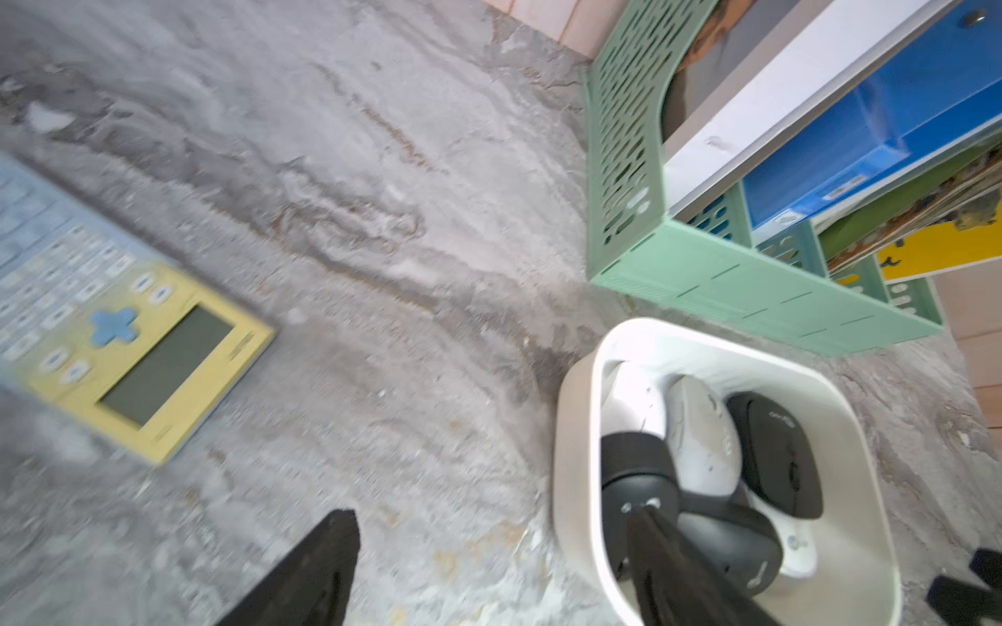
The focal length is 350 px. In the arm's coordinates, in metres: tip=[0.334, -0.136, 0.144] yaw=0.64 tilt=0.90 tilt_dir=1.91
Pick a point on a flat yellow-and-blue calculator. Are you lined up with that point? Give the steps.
Flat yellow-and-blue calculator: at (146, 363)
Spot straight below the gripper: (416, 491)
Gap right in the picture ~ -0.141 m
Gap up in the picture ~ 0.059 m
Picture right, in the arm's axes = (cos(yaw), sin(yaw)) = (cos(0.64), sin(0.64)) = (0.802, 0.597)
Picture up, in the arm's axes = (-sin(yaw), cos(yaw)) = (-0.597, 0.802)
Move = gap right * picture right + gap up * picture up = -0.141 * (0.802, 0.597) + 0.059 * (-0.597, 0.802) = (-0.148, -0.037) m
New position = tip + move = (0.334, -0.136) + (-0.148, -0.037) = (0.186, -0.173) m
Distance to move = sqrt((-0.148)**2 + (-0.037)**2) = 0.153 m
Lined up (within 0.02 m)? 0.153 >= 0.02, so no
